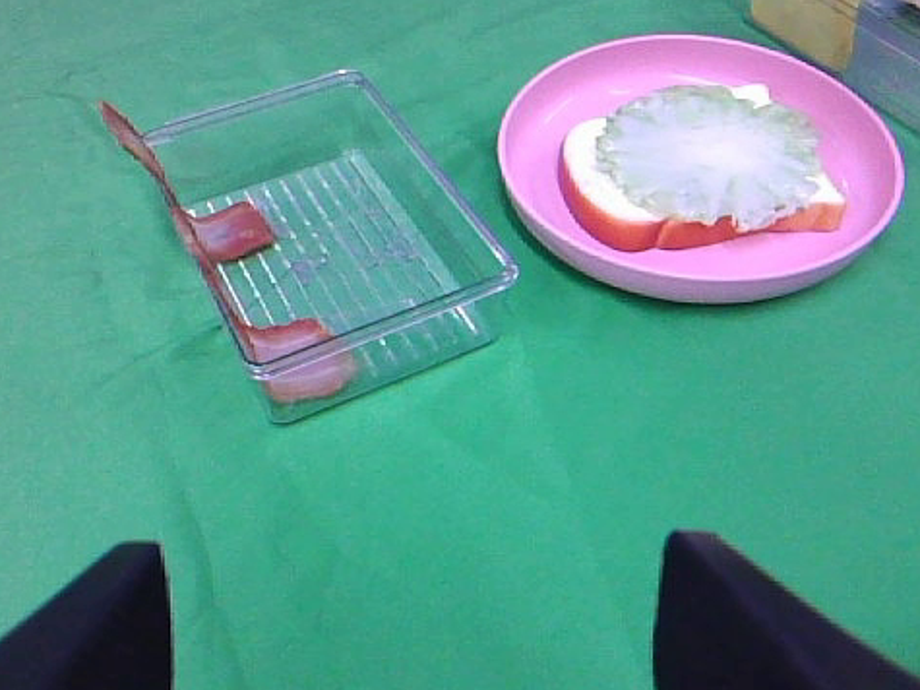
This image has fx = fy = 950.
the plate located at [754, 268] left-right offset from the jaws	Right: 18.2 cm.
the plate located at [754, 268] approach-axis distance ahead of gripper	37.1 cm.
